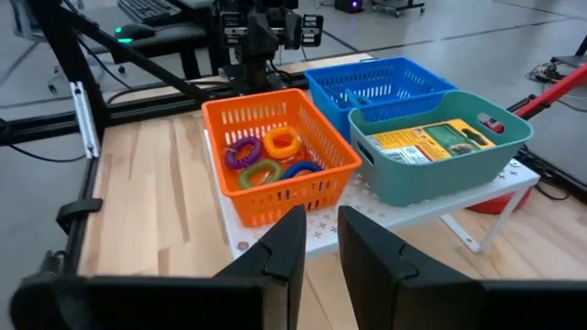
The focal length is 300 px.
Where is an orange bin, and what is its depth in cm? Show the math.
Location: (293, 194)
Edge pixels: (213, 170), (345, 140)
Apparent span = sqrt((345 - 213)^2 + (170 - 140)^2) = 135 px
Physical span ≈ 11.5 cm
Depth = focal length * physical span / apparent span = 300 * 11.5 / 135 = 25.6 cm
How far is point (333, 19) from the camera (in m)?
4.46
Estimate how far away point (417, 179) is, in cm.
25.0
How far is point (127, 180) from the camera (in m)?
0.52
